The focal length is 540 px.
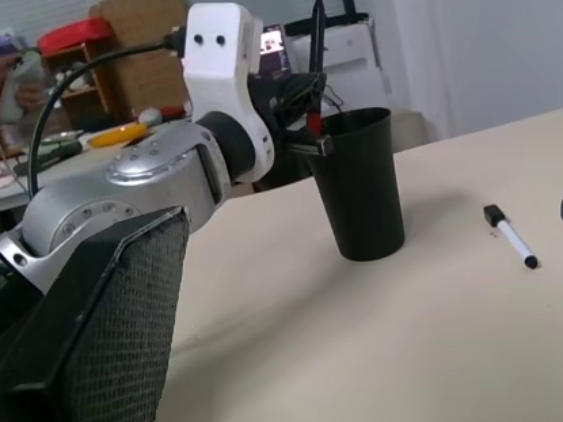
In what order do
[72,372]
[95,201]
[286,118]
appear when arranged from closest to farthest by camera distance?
[72,372] < [95,201] < [286,118]

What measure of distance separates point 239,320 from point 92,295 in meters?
0.352

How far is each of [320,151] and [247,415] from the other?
0.187 m

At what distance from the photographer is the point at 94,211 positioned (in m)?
0.281

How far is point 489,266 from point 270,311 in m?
0.168

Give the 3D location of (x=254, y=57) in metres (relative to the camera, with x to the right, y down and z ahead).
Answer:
(-0.018, -0.102, 0.353)

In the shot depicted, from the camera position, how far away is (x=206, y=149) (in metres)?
0.323

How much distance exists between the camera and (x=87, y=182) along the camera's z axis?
0.291 meters

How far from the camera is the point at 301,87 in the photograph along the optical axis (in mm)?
392

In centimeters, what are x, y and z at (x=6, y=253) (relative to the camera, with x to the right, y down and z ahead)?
(-13.8, 2.1, 27.9)

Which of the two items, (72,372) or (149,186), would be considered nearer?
(72,372)

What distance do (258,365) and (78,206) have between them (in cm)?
15.6

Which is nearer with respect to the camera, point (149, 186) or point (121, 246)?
point (121, 246)

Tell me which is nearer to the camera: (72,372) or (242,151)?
(72,372)

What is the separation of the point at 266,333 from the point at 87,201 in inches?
6.56

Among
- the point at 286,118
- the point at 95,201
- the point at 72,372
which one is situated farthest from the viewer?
the point at 286,118

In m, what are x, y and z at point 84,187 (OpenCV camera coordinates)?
(-0.102, -0.012, 0.287)

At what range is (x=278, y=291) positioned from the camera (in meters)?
0.441

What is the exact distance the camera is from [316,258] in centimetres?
47.6

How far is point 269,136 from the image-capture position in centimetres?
36.2

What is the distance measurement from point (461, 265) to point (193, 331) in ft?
0.693

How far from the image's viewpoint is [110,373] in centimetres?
6.9

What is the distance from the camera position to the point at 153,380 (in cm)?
8.3
